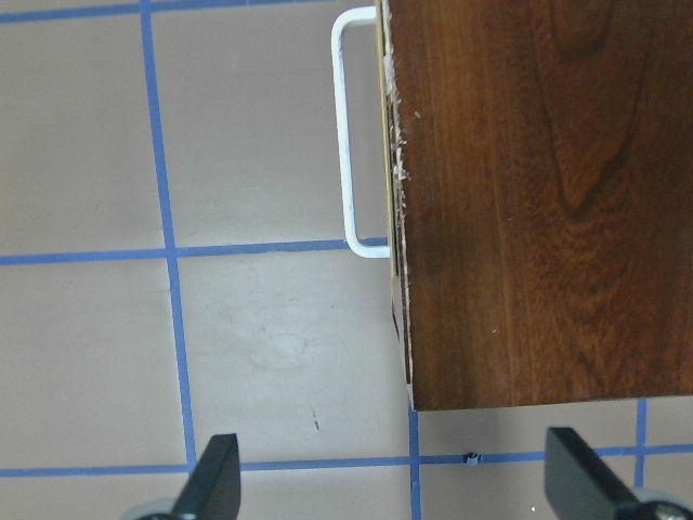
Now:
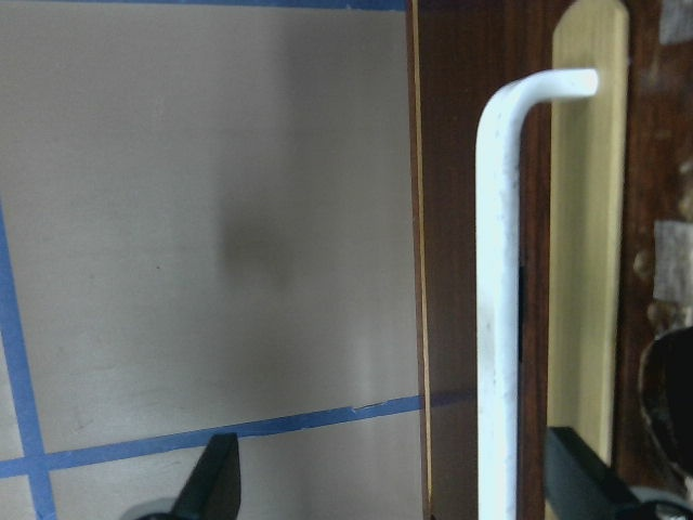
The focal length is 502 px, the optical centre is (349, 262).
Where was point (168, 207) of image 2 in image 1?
[239, 113]
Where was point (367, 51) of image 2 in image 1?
hidden
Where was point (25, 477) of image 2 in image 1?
[165, 260]
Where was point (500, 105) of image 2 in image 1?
[337, 23]
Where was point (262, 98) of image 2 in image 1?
[290, 51]
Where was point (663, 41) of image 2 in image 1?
out of view
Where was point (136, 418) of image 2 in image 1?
[221, 233]
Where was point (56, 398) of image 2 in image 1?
[182, 217]
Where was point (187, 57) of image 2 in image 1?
[251, 31]
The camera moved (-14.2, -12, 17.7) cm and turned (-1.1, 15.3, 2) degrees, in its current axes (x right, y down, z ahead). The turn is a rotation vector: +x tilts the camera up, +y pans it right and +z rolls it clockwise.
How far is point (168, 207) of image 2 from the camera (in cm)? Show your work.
Match in image 1: (239, 113)
Lens distortion: small
Without the rotation = (239, 113) rotated by (1.1, -15.3, -2) degrees = (78, 93)
Shift in y = 93 − 207 = -114 px
Pixels from centre = 93 − 262 = -169 px
Depth = (focal length × move down − pixels from centre × move ahead) / shift = (502 × (-12) − (-169) × 17.7) / (-114) = (-6024 − (-2991.3)) / (-114) = -3032.7 / (-114) = 26.6 cm
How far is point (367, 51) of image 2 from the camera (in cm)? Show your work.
Match in image 1: hidden, so can't triangulate
Depth by eye ≈ 28.2 cm
